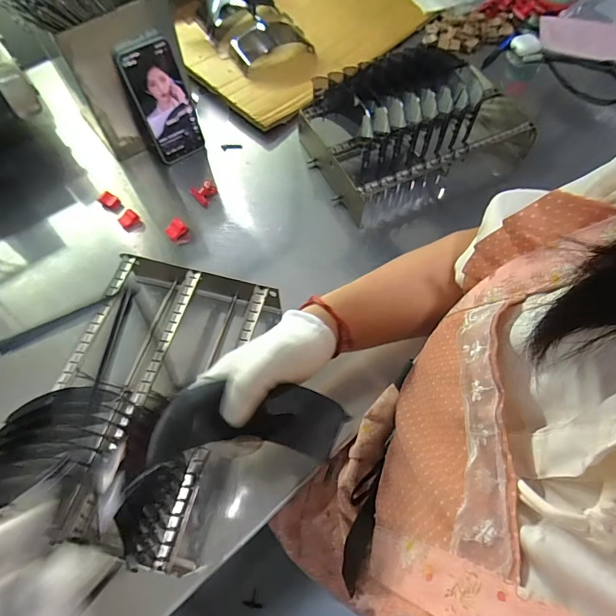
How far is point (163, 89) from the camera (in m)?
0.599
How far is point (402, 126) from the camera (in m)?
0.577
